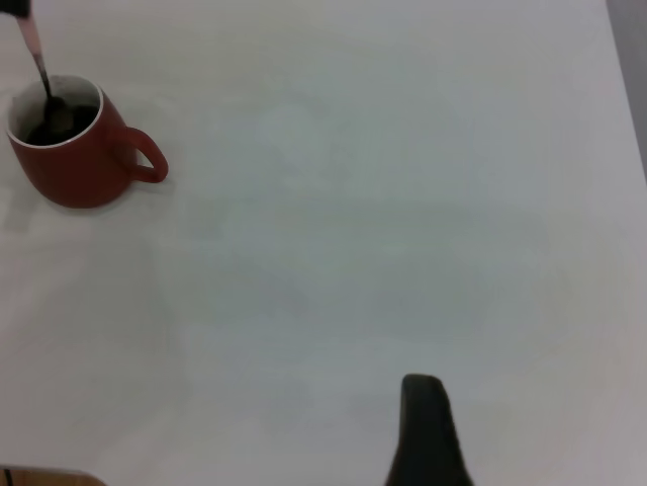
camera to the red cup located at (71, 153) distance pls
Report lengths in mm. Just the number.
508
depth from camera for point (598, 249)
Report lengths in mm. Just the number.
553
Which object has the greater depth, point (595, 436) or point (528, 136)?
point (528, 136)
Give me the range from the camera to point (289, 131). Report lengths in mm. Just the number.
618
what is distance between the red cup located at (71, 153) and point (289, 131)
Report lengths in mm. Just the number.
209
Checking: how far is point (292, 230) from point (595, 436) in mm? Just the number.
298
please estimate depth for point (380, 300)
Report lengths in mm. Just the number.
528
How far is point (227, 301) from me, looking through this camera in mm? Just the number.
526
